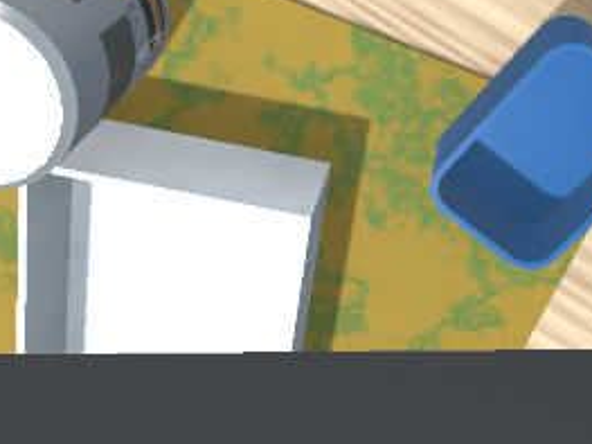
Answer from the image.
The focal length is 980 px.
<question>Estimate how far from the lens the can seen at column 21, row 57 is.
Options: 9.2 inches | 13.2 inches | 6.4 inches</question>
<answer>13.2 inches</answer>
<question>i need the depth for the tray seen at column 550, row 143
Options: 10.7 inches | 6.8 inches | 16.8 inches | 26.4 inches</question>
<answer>16.8 inches</answer>
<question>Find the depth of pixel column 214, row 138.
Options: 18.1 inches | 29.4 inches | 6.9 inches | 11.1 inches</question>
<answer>18.1 inches</answer>
